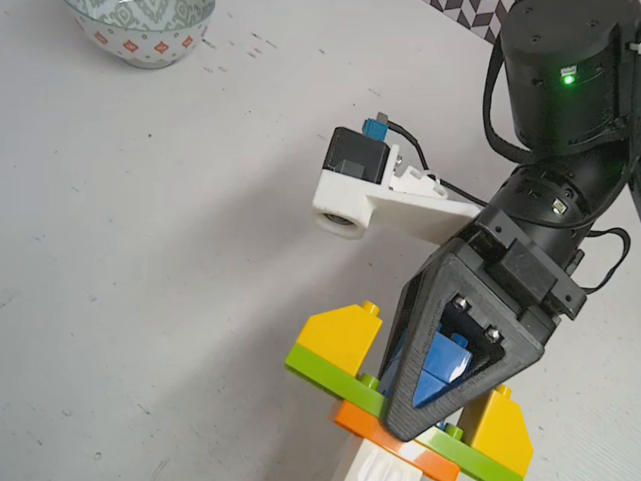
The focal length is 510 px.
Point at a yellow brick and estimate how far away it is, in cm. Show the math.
Location: (340, 331)
Edges: (325, 358), (356, 305)
Size in pixels = sqrt((356 - 325)^2 + (358 - 305)^2) = 61 px
Real size ≈ 2.7 cm
Distance from the camera = focal length * real size / size in pixels = 510 * 2.7 / 61 = 22.6 cm
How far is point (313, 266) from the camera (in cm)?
37.2
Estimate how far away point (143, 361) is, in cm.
29.6
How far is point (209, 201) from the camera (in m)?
0.379
